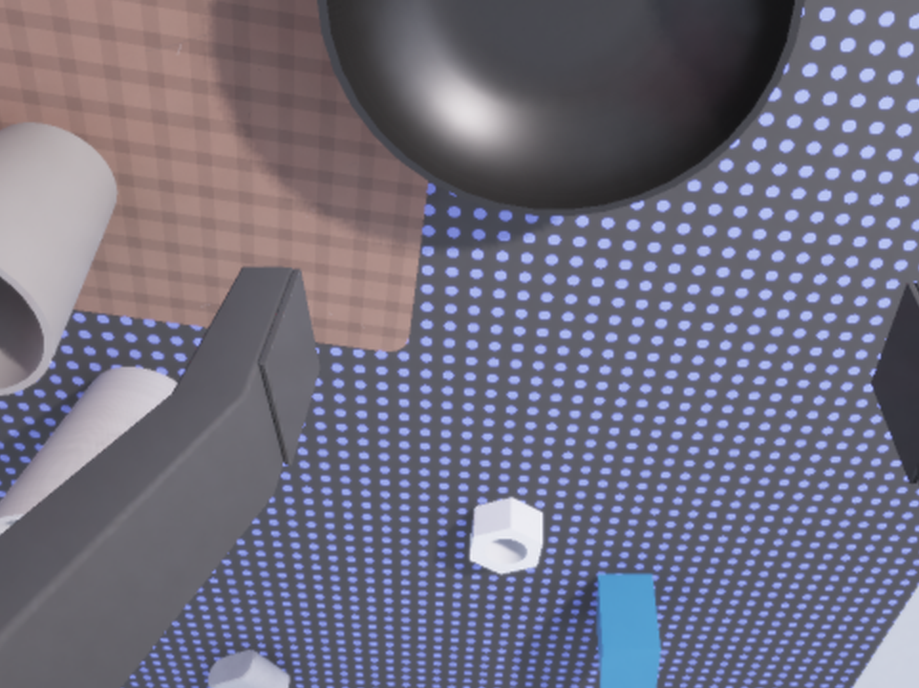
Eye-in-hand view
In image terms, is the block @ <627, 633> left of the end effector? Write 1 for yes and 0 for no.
0
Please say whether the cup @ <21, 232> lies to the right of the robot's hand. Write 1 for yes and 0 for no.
0
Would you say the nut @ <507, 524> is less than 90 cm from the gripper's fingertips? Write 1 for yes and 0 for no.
1
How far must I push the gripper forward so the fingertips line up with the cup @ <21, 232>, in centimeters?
Still 12.2 cm.
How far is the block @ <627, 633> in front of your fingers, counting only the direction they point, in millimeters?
Looks like 154 mm.
